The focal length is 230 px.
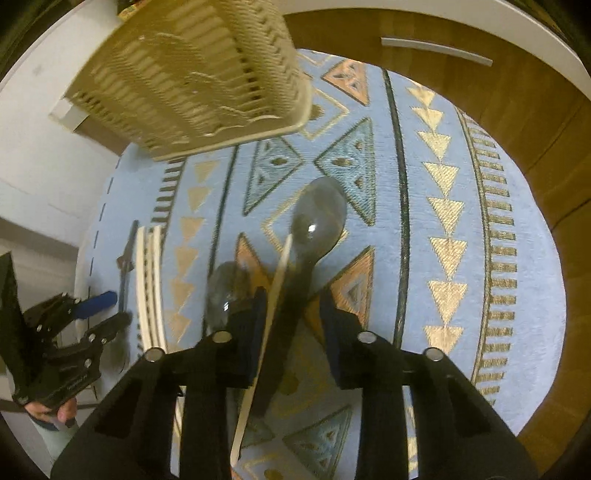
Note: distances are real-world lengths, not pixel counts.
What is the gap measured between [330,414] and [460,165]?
19.1cm

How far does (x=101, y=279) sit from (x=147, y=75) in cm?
24.7

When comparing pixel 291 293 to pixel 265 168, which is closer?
pixel 291 293

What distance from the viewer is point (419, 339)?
111mm

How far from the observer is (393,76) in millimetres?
154

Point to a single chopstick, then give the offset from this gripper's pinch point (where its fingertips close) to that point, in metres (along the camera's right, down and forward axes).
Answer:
(273,303), offset (-0.014, 0.004, 0.013)

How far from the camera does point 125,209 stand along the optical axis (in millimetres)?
218

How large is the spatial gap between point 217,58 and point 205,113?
5.4 cm

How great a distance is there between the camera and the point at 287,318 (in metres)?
0.137

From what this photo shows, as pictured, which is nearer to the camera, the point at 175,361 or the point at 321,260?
the point at 175,361

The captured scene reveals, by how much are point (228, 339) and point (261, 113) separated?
151 millimetres

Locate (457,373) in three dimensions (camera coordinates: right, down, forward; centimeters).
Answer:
(5.6, 4.5, 5.2)

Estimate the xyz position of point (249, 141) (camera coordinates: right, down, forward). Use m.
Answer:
(-0.037, -0.084, 0.177)

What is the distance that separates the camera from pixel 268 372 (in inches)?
5.19

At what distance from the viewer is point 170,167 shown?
20.5cm

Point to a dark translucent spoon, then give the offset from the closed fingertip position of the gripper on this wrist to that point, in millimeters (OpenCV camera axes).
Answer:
(318, 218), offset (13, -49, 1)

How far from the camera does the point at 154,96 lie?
0.117 meters

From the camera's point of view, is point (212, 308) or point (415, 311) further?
point (212, 308)

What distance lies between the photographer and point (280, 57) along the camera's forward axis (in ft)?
0.351
